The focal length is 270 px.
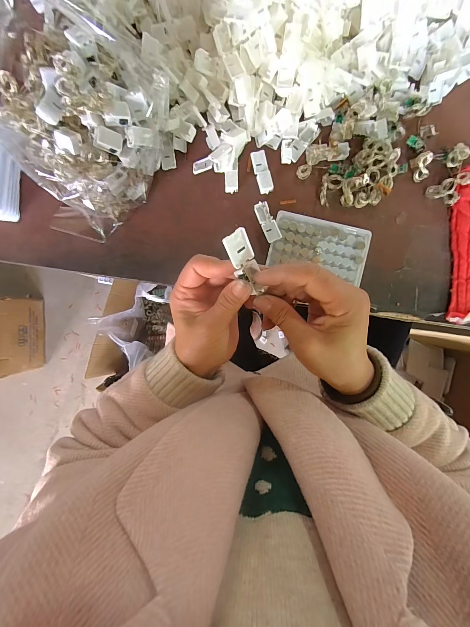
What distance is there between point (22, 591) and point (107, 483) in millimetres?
64

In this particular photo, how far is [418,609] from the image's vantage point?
0.524 feet

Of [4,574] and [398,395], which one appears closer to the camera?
[4,574]

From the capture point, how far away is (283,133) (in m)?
0.362

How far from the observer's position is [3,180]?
14.15 inches

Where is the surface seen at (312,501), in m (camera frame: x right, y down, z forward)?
(0.051, 0.125, 0.182)

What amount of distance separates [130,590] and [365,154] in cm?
49.5

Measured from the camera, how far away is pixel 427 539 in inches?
7.07

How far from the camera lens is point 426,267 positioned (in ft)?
1.231

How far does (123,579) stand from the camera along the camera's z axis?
169mm

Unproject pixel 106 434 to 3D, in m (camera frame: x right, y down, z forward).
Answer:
(-0.139, 0.131, 0.296)

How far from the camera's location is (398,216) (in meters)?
0.379

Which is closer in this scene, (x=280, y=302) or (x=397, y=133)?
(x=280, y=302)

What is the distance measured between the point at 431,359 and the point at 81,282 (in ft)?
4.491

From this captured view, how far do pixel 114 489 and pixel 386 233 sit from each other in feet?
1.392

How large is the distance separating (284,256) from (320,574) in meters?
0.316

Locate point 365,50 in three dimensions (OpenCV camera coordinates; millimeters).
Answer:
(161, -323, 336)

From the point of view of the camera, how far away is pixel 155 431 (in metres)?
0.248

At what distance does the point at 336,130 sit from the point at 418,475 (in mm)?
402

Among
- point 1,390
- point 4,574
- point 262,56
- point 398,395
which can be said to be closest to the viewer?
point 4,574

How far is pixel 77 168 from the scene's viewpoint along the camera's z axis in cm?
31.2

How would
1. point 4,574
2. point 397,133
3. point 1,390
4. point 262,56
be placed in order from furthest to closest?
point 1,390
point 397,133
point 262,56
point 4,574

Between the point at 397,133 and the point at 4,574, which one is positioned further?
the point at 397,133
